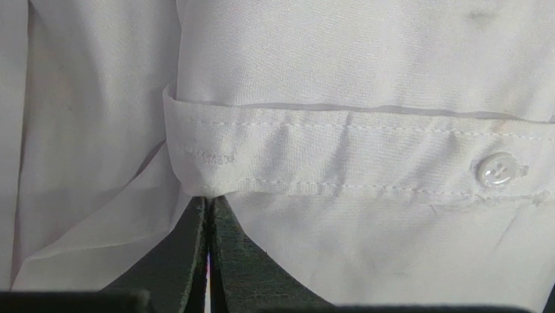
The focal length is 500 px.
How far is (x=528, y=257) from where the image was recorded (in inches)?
8.67

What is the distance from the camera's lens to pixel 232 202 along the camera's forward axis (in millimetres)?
154

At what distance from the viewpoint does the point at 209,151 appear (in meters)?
0.145

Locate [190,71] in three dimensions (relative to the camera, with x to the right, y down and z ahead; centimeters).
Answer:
(-2.5, -2.4, 14.0)

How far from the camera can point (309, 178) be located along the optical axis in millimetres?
161

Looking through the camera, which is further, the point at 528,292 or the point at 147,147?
the point at 528,292

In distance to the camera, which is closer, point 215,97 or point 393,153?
point 215,97

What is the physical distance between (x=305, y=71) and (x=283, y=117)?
1.5 cm

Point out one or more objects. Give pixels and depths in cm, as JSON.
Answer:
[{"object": "buttoned cuff", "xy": [358, 151], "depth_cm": 16.2}]

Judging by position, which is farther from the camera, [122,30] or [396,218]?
[396,218]

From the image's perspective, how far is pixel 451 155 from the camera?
175mm

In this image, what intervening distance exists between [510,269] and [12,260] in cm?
19.6

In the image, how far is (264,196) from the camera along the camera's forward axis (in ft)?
0.517

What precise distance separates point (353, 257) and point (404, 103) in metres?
0.058

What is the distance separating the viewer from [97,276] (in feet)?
0.540

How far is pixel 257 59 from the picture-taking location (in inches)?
5.54

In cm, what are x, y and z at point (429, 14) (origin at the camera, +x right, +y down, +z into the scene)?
(4.6, -4.4, 16.0)
